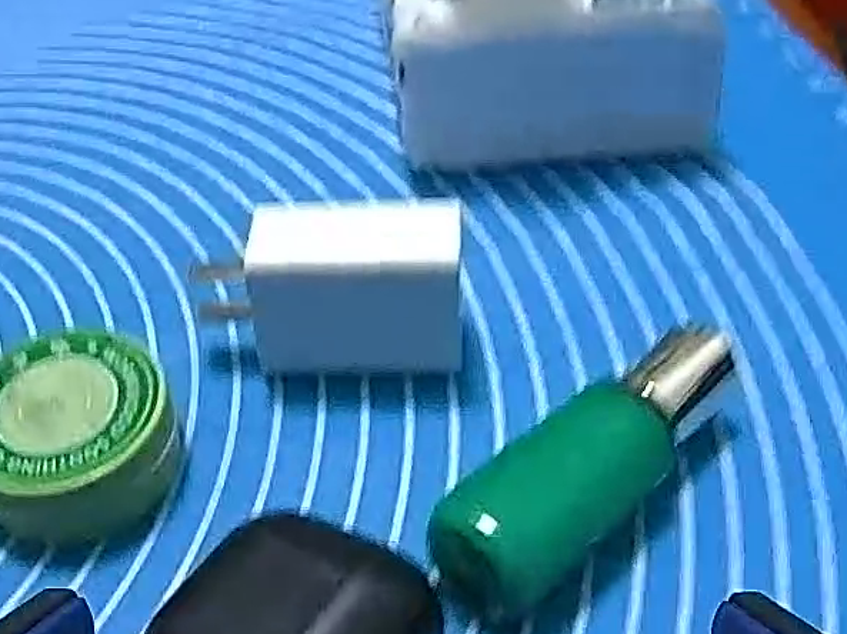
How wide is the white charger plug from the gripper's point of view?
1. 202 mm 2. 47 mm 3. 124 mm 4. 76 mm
2.
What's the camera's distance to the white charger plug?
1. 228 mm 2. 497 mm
1.
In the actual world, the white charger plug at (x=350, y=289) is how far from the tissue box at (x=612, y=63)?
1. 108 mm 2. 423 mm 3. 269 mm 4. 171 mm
1.
